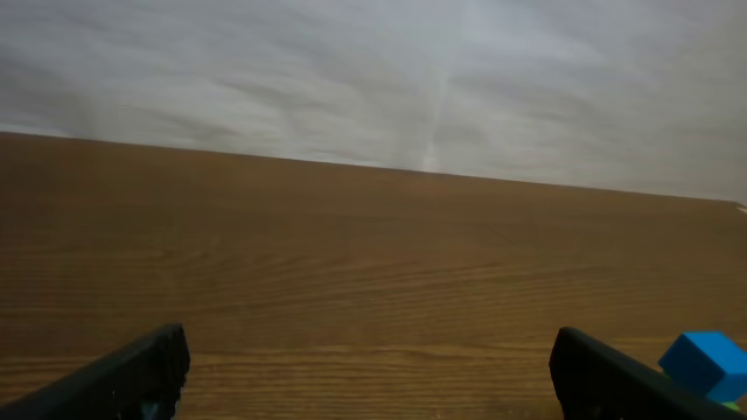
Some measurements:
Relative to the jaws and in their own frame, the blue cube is 18.8 cm to the right, 9.8 cm down and 9.5 cm forward.
